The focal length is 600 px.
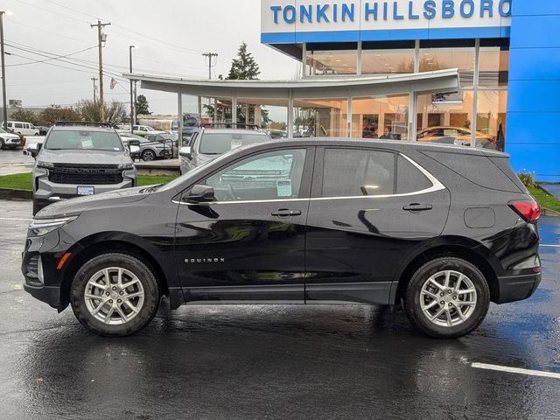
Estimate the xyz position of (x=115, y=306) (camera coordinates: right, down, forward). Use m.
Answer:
(-1.43, 0.84, 5.26)

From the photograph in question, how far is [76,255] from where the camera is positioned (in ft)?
17.2

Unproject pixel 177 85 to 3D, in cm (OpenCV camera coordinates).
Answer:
(-392, -476, 2306)

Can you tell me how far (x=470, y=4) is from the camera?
2328cm

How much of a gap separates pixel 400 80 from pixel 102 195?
55.1ft

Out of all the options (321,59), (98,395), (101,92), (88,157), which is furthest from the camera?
(101,92)

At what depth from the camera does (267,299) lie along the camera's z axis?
208 inches

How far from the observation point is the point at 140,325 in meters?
5.28

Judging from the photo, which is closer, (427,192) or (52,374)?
(52,374)

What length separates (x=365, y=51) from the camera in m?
26.0

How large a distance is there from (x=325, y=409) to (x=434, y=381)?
99cm

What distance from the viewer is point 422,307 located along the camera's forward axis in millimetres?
5344

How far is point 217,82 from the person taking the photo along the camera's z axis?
72.3 ft

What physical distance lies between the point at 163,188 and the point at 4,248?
15.9ft

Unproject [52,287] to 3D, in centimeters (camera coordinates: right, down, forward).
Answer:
(-197, 67, 524)

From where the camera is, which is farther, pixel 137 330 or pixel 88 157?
pixel 88 157

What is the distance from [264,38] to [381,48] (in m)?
5.02

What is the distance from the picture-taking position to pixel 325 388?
4.31m

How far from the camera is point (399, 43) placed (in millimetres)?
25594

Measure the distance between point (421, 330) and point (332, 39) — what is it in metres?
21.5

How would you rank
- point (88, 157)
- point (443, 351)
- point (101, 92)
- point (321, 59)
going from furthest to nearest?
1. point (101, 92)
2. point (321, 59)
3. point (88, 157)
4. point (443, 351)

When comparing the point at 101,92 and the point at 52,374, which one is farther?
the point at 101,92

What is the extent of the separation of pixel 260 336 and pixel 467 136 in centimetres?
2087
